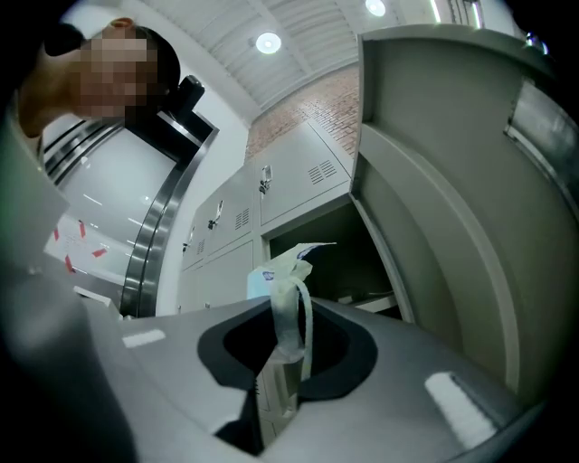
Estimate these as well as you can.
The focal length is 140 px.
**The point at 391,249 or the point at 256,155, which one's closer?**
point at 391,249

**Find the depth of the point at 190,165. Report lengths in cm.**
92.4

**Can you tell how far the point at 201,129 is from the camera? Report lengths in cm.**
128.6

